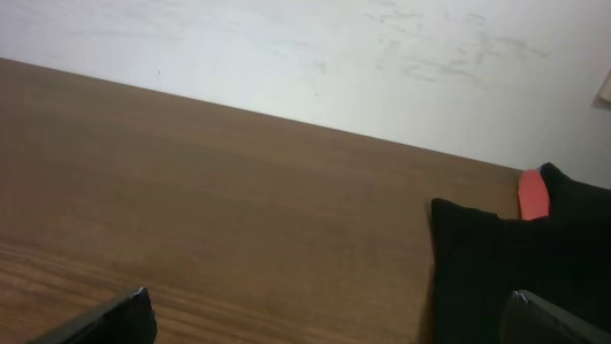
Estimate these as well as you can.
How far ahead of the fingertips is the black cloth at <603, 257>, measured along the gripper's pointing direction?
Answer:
260 millimeters
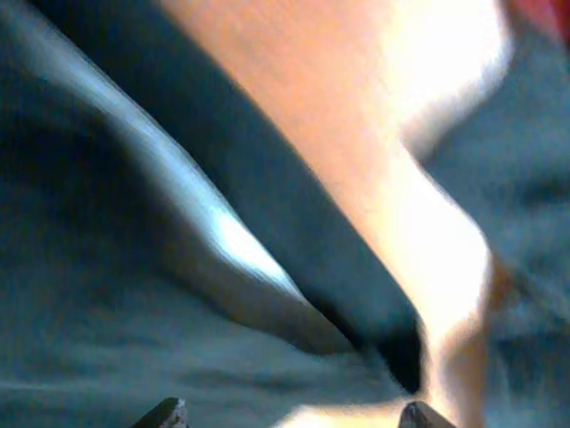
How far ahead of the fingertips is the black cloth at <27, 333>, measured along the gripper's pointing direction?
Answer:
57 millimeters
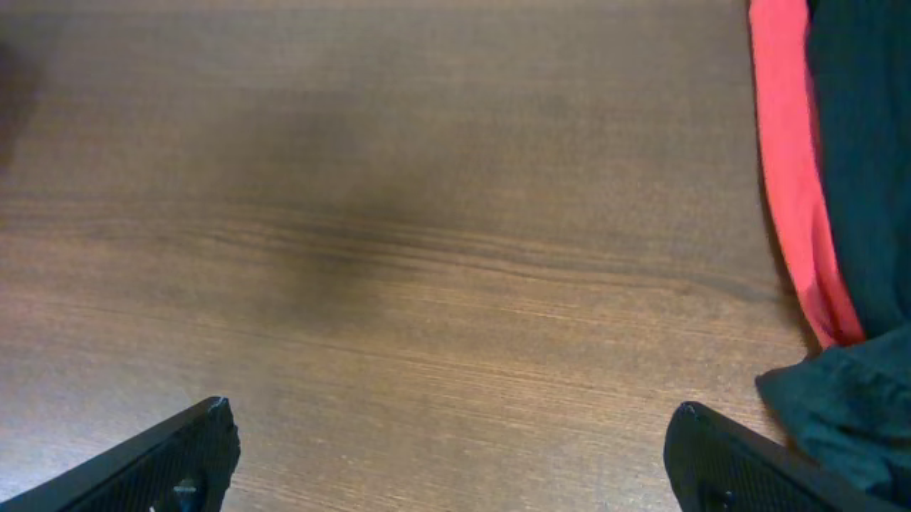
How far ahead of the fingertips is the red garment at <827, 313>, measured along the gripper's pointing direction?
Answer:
182 millimeters
